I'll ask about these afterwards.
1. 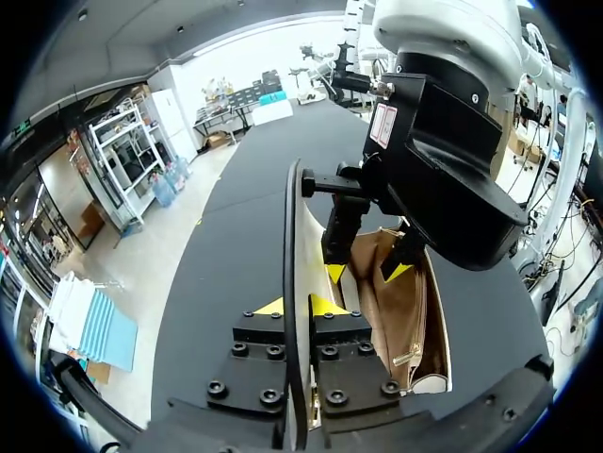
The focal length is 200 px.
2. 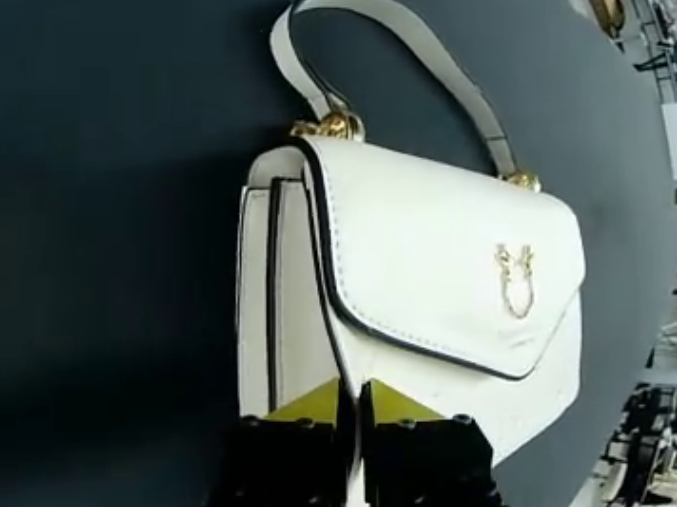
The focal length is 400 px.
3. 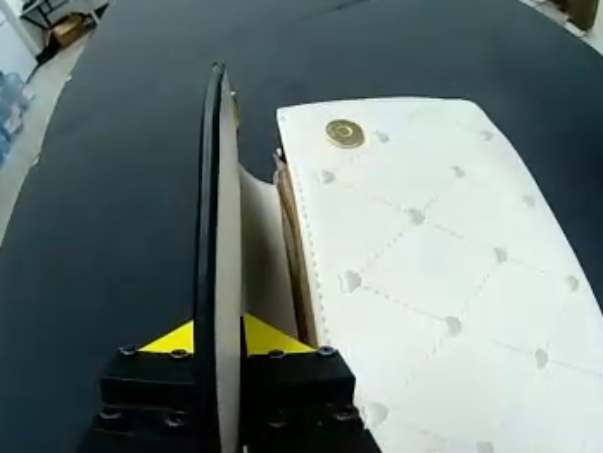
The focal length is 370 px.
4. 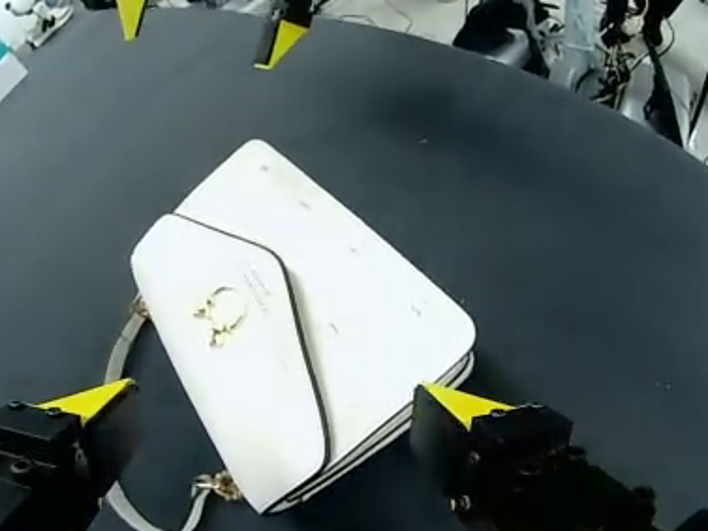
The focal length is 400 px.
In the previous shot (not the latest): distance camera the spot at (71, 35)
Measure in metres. 3.51 metres
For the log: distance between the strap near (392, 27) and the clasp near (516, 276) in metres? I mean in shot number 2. 0.15 metres
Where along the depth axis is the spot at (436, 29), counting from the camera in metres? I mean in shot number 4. 1.66 metres
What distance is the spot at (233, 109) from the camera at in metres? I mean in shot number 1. 4.25 metres
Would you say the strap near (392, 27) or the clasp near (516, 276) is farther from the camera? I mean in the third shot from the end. the strap
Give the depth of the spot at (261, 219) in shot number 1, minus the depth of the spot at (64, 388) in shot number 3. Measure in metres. 0.26 metres
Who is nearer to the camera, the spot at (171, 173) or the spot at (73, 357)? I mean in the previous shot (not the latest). the spot at (73, 357)
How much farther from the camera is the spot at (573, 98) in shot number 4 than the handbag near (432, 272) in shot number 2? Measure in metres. 0.16 metres
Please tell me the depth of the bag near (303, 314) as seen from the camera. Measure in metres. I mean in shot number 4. 0.20 metres
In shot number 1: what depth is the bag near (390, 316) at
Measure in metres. 0.22 metres
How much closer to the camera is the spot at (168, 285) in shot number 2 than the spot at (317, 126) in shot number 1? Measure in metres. 0.83 metres
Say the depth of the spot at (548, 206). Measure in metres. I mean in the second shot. 0.19 metres
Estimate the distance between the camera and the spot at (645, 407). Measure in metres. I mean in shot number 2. 1.71 metres
